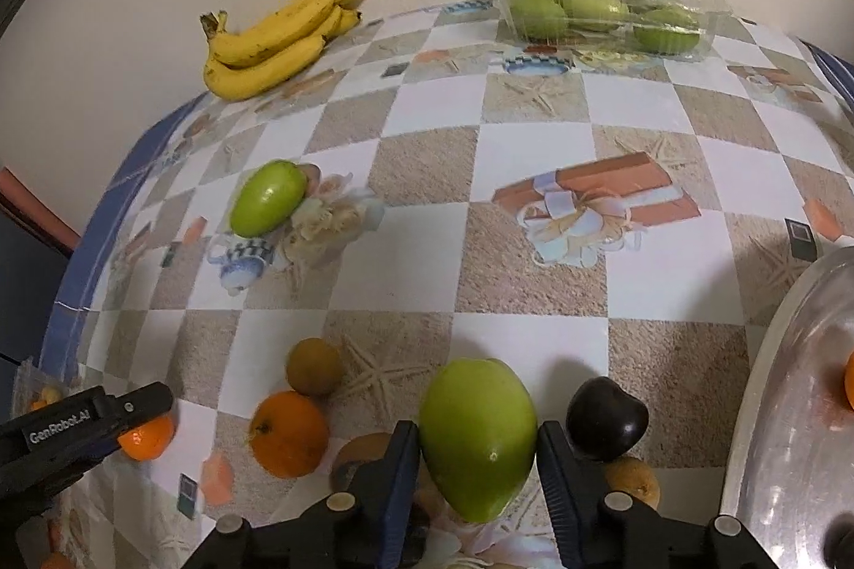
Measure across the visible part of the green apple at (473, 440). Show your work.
True size ≈ 3.5 cm
Edge pixels: (420, 440), (535, 440)
Size in the image = 535 - 420 = 115 px
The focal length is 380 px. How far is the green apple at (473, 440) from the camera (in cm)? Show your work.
Depth = focal length · true size / size in the image = 380 · 3.5 / 115 = 11.6 cm
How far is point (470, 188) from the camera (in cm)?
18.7
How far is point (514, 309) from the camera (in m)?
0.160
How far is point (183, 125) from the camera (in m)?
0.347
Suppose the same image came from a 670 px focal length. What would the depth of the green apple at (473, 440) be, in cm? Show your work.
Depth = focal length · true size / size in the image = 670 · 3.5 / 115 = 20.4 cm
